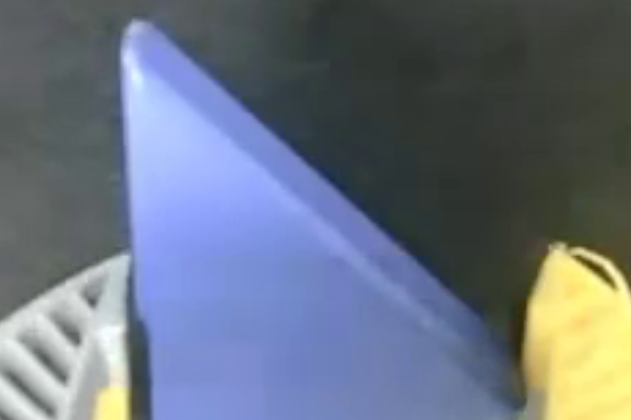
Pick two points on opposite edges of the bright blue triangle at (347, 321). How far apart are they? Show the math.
Physical size ≈ 3.0 cm
Edges: (146, 333), (472, 315)
Apparent size = √((472 - 146)² + (333 - 315)²) = 326 px
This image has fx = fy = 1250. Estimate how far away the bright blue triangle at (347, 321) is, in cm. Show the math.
Depth = focal length · physical size / apparent size = 1250 · 3.0 / 326 = 11.5 cm
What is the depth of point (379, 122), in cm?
13.1
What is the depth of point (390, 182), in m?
0.13
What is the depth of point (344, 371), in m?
0.11
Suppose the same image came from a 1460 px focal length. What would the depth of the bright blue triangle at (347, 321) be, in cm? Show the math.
Depth = focal length · physical size / apparent size = 1460 · 3.0 / 326 = 13.4 cm
